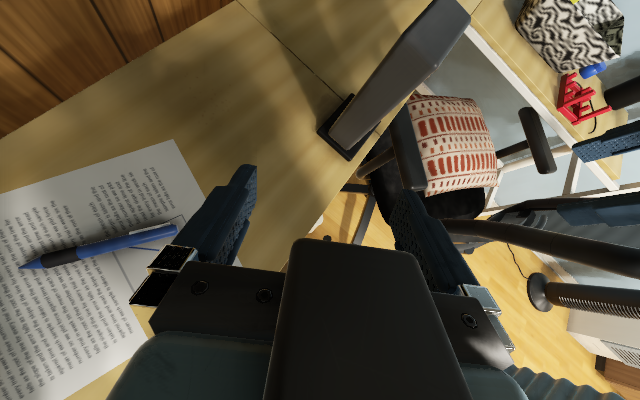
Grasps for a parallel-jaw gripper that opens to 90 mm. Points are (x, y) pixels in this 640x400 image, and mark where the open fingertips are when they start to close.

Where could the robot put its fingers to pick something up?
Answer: [[102, 229], [109, 263]]

